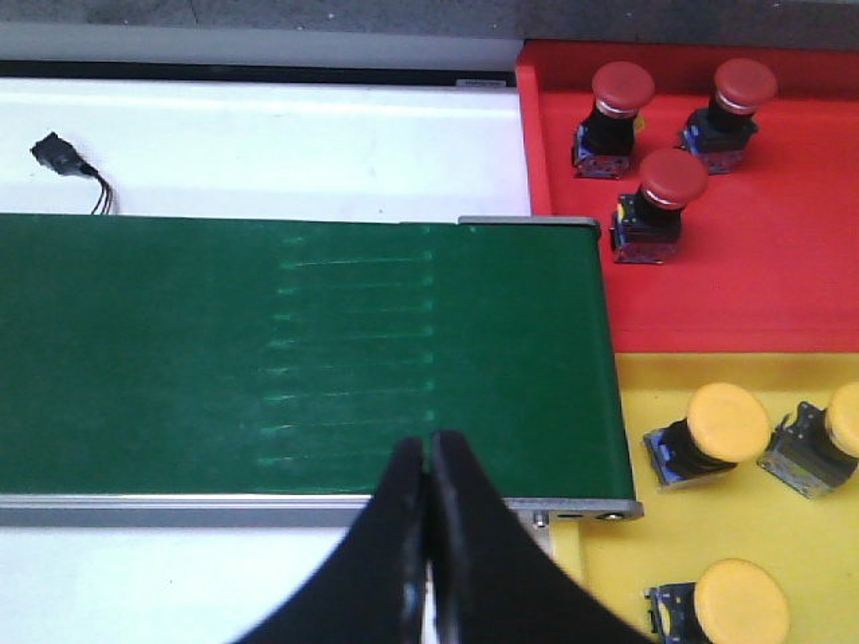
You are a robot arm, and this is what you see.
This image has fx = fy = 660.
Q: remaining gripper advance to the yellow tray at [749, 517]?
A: 7.9 inches
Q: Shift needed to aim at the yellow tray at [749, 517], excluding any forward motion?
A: right 6.7 inches / down 6.4 inches
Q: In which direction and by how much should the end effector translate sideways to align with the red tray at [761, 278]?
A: right 8.4 inches
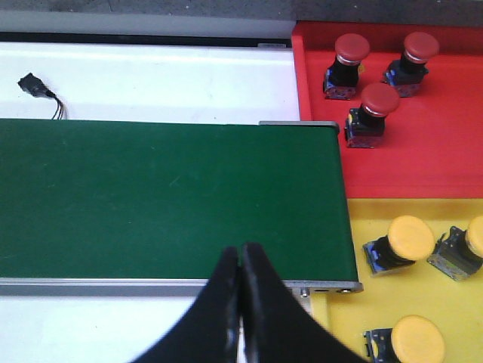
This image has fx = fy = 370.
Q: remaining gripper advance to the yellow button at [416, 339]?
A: 4.4 inches
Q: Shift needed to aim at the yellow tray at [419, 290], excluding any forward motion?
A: right 6.6 inches / down 6.3 inches
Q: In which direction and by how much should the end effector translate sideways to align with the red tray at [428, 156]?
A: right 8.3 inches
